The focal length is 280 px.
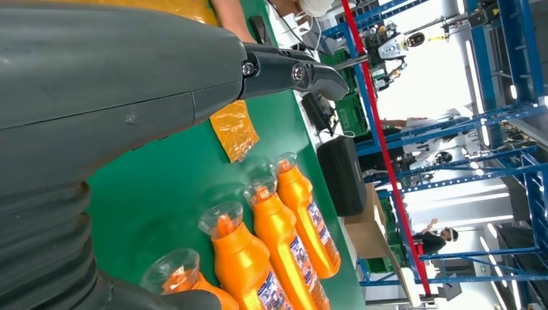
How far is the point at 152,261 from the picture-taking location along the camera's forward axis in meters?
0.32
